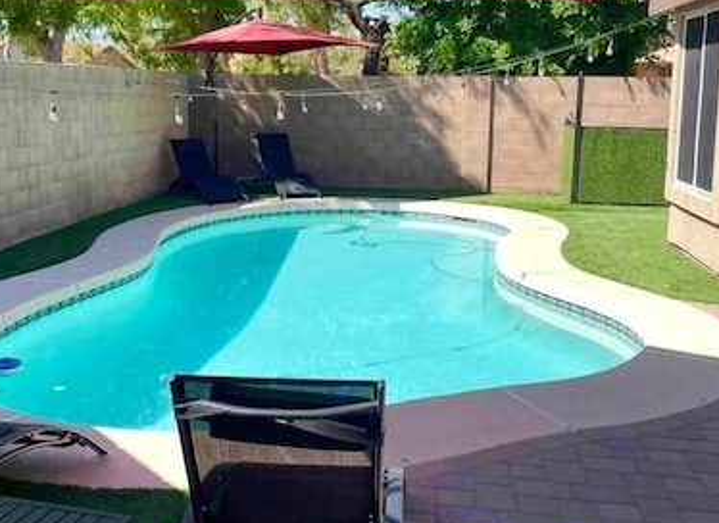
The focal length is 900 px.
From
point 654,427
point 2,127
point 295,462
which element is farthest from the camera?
point 2,127

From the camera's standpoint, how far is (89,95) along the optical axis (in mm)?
12132

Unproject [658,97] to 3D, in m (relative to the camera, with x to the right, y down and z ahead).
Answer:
(5.15, -2.85, 15.74)

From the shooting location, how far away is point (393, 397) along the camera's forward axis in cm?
718

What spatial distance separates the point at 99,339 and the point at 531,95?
10585mm

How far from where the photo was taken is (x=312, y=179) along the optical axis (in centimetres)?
1609

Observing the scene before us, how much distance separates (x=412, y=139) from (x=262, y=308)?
795 centimetres

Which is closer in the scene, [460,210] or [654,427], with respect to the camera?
[654,427]

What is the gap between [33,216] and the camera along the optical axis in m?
10.7

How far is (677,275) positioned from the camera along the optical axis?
937cm

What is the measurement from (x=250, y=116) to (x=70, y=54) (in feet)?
49.1

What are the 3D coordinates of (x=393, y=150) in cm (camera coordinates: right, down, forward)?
(62, -208, 1685)

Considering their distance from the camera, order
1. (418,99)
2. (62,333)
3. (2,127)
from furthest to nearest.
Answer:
(418,99), (2,127), (62,333)

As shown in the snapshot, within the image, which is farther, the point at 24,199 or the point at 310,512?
the point at 24,199

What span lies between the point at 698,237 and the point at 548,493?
6.42 meters

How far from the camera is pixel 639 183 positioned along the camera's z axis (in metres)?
14.4

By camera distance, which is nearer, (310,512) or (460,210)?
(310,512)

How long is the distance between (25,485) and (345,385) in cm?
201

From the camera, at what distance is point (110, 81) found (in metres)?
12.8

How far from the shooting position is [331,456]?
116 inches

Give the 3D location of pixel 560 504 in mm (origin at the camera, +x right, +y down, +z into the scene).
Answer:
(924, 1121, 4268)

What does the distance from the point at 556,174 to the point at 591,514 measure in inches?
509

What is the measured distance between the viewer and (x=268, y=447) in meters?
2.91
